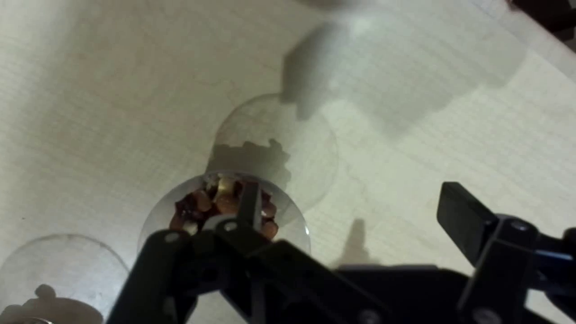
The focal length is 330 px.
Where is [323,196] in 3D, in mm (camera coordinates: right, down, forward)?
(25, 26, 247)

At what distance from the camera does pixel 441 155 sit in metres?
0.26

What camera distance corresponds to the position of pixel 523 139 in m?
0.26

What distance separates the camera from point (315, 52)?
0.23m

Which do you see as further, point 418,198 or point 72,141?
point 418,198

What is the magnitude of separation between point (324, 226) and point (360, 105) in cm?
9.4

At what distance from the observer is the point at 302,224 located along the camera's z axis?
0.25m

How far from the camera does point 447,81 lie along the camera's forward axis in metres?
0.25

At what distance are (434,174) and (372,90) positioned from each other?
0.269ft

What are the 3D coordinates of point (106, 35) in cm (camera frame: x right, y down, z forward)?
(-11.9, -8.2, 21.4)

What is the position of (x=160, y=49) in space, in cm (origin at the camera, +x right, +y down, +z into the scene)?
(-8.6, -7.5, 21.9)

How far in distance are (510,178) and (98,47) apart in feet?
1.04

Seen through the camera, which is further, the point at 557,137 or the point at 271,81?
the point at 557,137

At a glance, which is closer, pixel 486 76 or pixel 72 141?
pixel 72 141

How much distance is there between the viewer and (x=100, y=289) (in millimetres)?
232

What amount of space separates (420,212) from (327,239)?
77mm

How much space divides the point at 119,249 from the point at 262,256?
7.15 inches

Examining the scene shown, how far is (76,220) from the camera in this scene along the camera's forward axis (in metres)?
0.23

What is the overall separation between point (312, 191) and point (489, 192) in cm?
14.5

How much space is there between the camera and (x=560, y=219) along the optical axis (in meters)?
0.28

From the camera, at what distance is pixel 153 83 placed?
0.725 ft
